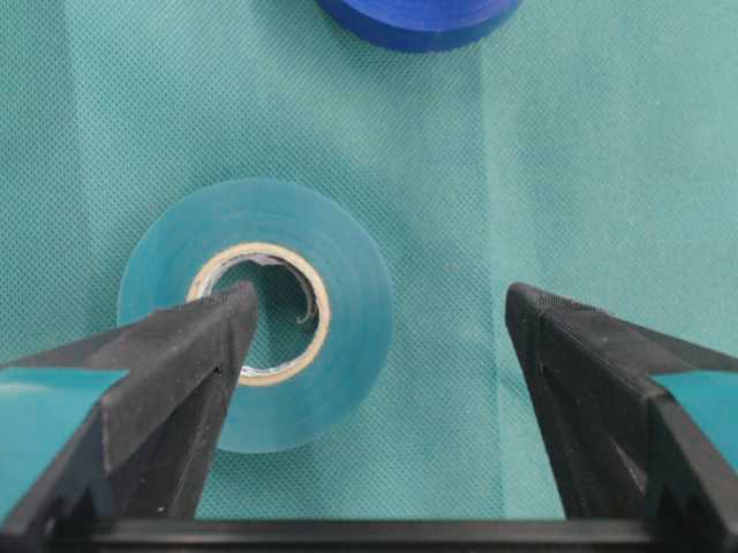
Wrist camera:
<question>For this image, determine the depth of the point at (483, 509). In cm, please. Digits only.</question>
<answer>20.8</answer>
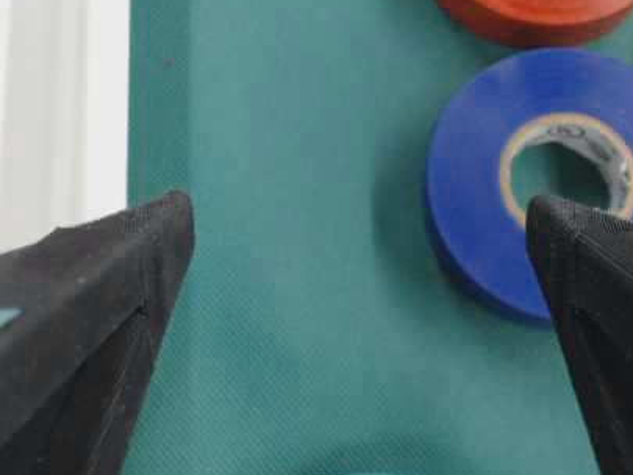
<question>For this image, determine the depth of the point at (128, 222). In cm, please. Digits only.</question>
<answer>14.5</answer>
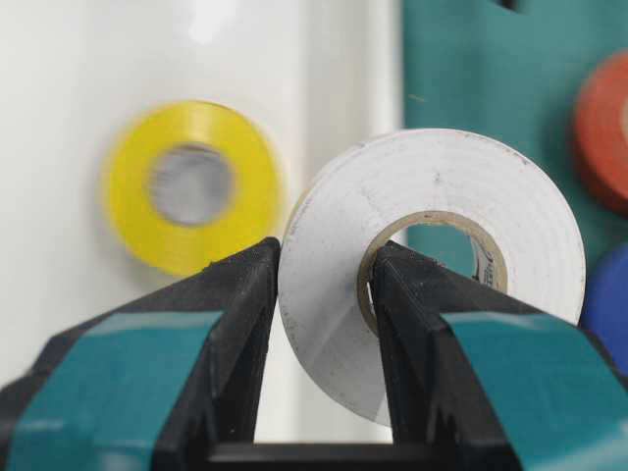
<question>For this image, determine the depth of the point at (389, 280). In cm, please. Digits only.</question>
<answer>11.2</answer>
